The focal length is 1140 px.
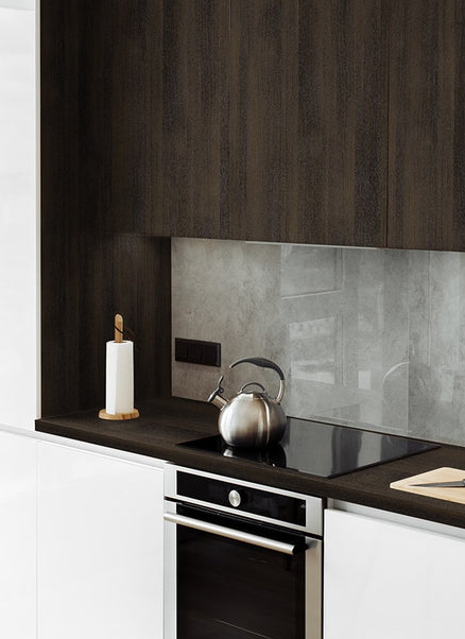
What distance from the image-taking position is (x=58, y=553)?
355cm

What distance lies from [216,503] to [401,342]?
723mm

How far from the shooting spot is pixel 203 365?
12.7 ft

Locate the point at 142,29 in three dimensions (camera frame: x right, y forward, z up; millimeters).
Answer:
(-282, 3580, 914)

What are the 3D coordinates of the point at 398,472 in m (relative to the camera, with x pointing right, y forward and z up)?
(0.42, 2.87, -0.39)

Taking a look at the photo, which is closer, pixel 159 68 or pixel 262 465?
pixel 262 465

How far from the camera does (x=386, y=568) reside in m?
2.68

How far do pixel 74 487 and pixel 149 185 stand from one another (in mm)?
964

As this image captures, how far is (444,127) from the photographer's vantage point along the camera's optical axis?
2822mm

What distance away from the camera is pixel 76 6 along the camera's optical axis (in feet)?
11.9

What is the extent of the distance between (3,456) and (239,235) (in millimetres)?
1088

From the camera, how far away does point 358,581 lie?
274cm

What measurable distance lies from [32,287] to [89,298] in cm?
22

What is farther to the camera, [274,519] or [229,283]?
[229,283]

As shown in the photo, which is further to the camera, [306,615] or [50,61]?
[50,61]

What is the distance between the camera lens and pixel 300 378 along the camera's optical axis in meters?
3.60

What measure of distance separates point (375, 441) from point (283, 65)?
109 cm

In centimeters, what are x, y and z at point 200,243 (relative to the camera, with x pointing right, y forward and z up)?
(-11, 389, 26)

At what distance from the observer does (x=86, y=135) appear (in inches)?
145

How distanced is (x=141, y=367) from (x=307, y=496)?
1193mm

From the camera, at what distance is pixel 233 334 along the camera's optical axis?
3.80 meters
